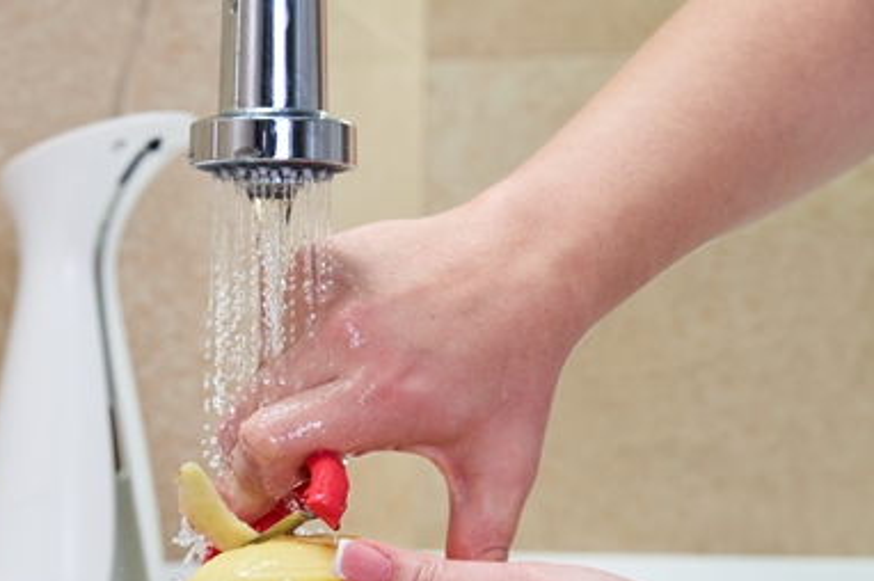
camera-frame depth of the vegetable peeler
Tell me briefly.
37.8 inches or so.
